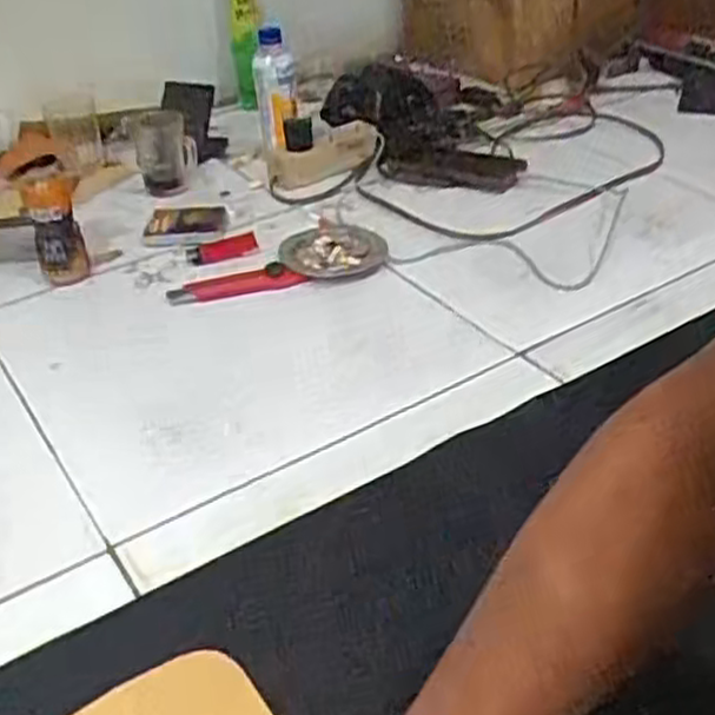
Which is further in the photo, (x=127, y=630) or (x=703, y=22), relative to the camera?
(x=703, y=22)

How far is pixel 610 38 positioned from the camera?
52.50 inches

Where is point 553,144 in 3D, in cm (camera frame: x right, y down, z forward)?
(26.5, -28.9, 118.0)

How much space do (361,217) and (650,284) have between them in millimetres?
336

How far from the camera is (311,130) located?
110.8 cm

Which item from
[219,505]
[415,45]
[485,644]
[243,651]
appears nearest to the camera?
[485,644]

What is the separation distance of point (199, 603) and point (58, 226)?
1.588ft

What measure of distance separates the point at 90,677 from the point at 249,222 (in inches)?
24.30

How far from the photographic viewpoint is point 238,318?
0.878 m

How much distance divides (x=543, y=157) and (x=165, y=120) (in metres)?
0.494

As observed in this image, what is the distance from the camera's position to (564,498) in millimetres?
388

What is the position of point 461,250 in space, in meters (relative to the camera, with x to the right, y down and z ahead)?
(0.114, -0.118, 0.951)

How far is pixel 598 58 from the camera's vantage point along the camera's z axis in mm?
1323

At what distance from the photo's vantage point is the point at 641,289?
872 millimetres

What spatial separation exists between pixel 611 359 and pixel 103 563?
18.60 inches

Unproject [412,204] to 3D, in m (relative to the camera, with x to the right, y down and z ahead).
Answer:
(0.068, -0.187, 1.061)

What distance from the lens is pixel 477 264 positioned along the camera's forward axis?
0.942 meters

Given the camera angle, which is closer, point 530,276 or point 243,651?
point 243,651

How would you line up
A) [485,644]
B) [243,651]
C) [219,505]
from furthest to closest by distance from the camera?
1. [219,505]
2. [243,651]
3. [485,644]

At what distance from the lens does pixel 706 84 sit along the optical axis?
1297mm

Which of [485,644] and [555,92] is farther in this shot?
[555,92]

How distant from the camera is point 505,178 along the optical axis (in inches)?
43.35

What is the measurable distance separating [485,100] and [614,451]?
38.09 inches
